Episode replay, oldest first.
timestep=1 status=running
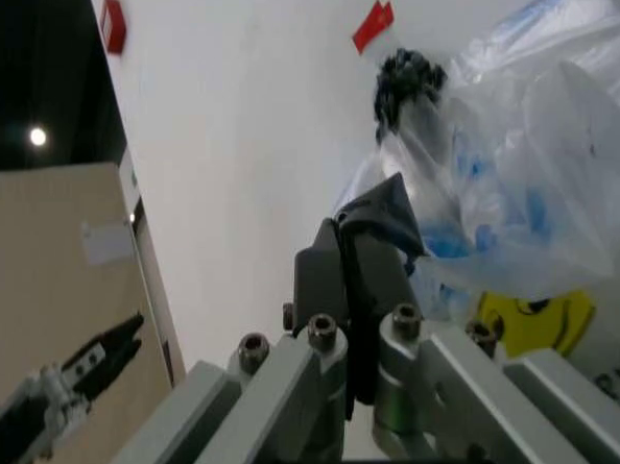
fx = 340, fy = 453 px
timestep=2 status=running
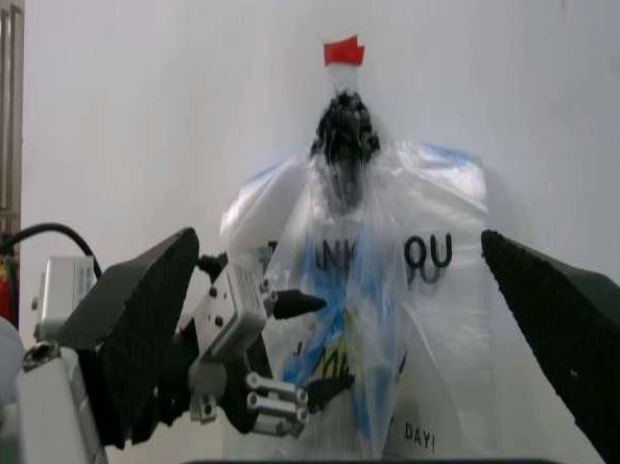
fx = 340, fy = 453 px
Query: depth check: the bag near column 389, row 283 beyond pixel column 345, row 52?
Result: No.
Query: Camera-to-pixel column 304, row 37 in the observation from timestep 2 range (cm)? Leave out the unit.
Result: 50.7
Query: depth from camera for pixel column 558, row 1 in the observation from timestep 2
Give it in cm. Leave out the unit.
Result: 38.6
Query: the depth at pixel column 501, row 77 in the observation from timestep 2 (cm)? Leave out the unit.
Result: 40.6
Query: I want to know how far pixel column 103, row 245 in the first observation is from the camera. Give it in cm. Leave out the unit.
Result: 224.6
